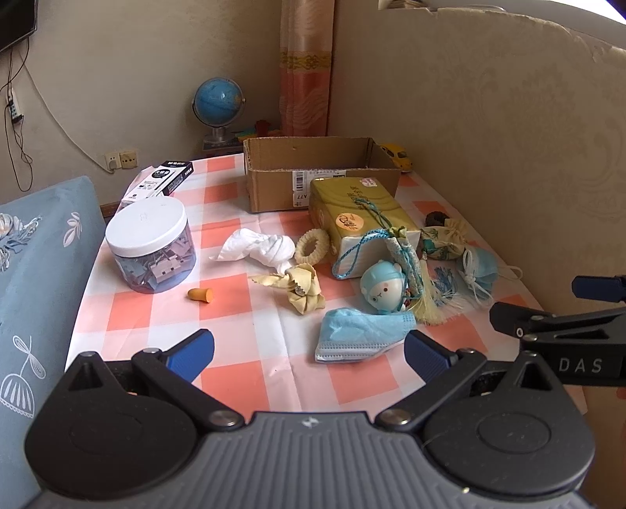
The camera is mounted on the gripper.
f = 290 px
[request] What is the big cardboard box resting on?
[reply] A table with a checked cloth
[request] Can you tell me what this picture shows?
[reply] Black robot grippers face a table with a checked cloth, holding a cardboard box, a lidded jar, a face mask and assorted small items, with a globe in the background.
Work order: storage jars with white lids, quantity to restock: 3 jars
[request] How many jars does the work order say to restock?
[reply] 3 jars
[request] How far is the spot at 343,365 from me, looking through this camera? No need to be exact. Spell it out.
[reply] twenty-five centimetres
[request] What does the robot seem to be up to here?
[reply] Handling or tidying tabletop items
